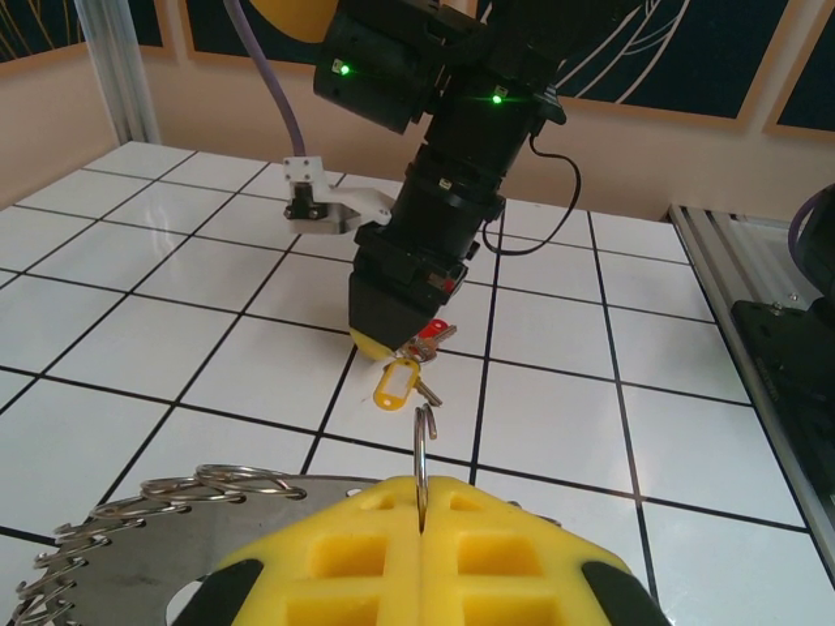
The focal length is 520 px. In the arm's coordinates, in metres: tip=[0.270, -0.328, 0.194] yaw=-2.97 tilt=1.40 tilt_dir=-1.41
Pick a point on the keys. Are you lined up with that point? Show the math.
Keys: at (407, 372)
Spot straight below the gripper: below the picture
Gap right in the picture ≈ 0.001 m
Gap up in the picture ≈ 0.224 m
Picture right, in the arm's axes = (cos(yaw), sin(yaw)) = (cos(-2.97), sin(-2.97)) = (-0.985, -0.171)
Picture up, in the arm's axes = (-sin(yaw), cos(yaw)) = (0.171, -0.985)
Move = gap right × picture right + gap up × picture up = 0.001 × (-0.985, -0.171) + 0.224 × (0.171, -0.985) = (0.037, -0.221) m
Goal = tip + move = (0.270, -0.328) + (0.037, -0.221) = (0.307, -0.549) m
Length of the move = √(0.037² + (-0.221)²) = 0.224 m
Lined up (within 0.02 m)? 0.224 ≥ 0.02, so no
